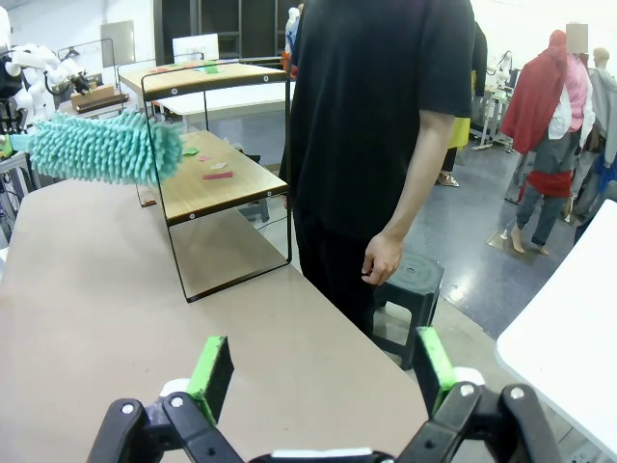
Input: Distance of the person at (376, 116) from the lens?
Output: About 0.602 m from the camera.
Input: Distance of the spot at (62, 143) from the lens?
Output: About 0.433 m from the camera.
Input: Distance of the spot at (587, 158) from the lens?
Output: About 2.262 m from the camera.
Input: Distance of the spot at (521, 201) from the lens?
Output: About 2.061 m from the camera.
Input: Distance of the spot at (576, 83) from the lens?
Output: About 1.477 m from the camera.
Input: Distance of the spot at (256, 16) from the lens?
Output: About 6.394 m from the camera.
